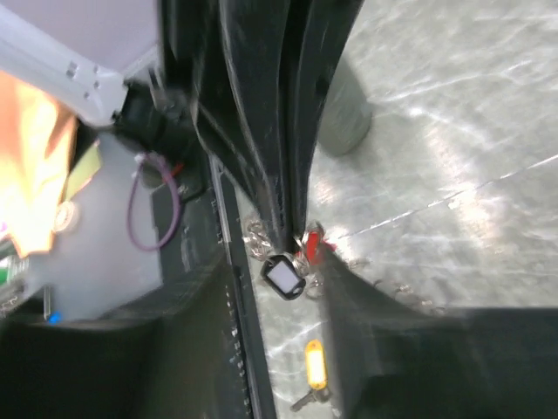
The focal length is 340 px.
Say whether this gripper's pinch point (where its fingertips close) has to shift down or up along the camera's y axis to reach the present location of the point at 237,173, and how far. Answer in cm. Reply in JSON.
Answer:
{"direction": "up", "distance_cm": 3.6}

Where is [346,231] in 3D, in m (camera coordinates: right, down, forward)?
(0.072, 0.028, 0.403)

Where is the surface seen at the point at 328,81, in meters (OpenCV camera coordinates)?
(0.017, -0.049, 0.134)

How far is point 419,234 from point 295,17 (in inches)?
11.85

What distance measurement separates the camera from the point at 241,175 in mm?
177

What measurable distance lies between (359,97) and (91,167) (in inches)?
22.80

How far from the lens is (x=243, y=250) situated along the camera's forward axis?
1.540 feet

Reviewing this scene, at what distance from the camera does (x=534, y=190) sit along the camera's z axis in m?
0.323

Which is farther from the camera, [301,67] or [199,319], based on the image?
[301,67]

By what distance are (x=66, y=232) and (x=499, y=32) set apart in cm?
78.5

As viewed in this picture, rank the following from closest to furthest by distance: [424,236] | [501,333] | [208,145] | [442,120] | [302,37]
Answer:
[501,333], [302,37], [208,145], [424,236], [442,120]

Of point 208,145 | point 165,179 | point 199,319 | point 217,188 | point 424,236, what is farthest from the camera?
point 165,179

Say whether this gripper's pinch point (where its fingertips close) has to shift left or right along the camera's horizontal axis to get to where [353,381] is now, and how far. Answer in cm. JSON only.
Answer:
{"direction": "right", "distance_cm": 1.8}

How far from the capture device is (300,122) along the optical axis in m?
0.139

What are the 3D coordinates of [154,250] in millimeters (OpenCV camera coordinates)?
(-208, 69, 543)

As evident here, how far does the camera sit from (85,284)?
609 mm

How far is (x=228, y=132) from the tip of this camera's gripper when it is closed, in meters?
0.059

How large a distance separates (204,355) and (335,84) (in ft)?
0.984

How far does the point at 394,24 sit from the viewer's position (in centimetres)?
45.0

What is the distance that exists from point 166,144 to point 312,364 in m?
0.376

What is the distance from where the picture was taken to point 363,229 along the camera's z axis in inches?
15.51

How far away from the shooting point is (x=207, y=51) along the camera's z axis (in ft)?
0.421

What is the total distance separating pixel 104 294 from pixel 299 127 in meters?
0.565

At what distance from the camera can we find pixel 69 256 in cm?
65.8

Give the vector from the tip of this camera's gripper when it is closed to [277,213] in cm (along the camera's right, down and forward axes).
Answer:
(0.2, -1.6, 0.7)

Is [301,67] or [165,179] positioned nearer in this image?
[301,67]
